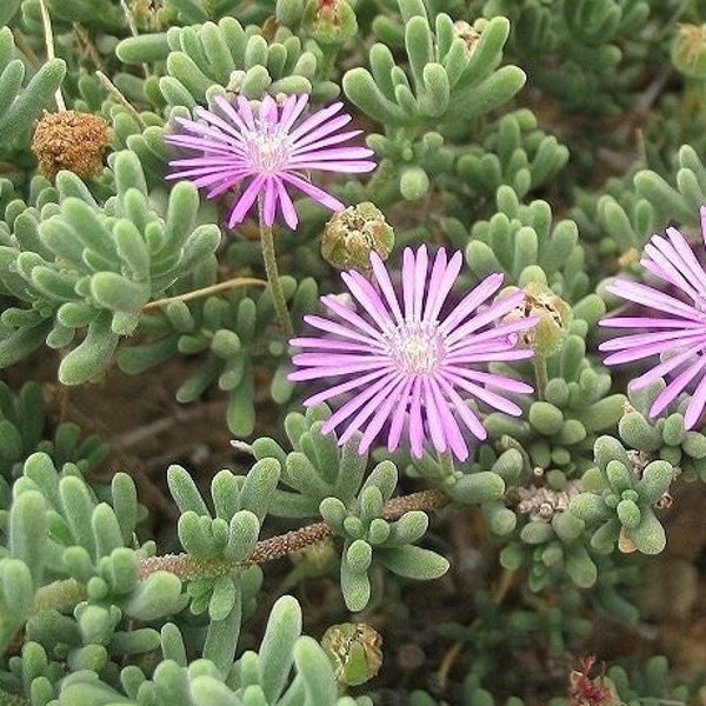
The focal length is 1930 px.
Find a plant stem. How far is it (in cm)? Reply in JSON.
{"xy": [225, 567], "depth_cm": 19.2}
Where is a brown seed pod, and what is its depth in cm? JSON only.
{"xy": [71, 142], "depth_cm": 21.2}
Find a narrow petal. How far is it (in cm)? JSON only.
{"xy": [313, 192], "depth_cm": 20.0}
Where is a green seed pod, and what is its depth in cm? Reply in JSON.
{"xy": [357, 237], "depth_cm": 20.5}
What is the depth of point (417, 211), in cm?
26.3
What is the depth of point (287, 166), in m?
0.20
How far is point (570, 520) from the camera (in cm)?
20.8
